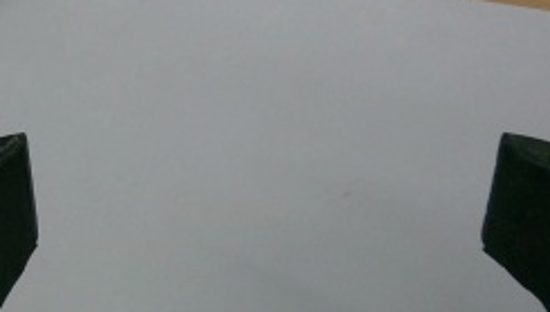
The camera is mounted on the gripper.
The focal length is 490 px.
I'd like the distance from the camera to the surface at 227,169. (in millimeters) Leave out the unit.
266
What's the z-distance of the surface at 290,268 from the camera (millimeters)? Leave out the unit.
223
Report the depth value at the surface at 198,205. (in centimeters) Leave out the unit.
24.9
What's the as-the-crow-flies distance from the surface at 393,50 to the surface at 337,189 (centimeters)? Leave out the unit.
13.1
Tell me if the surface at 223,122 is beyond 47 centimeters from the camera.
No
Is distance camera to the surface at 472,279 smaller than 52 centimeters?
Yes
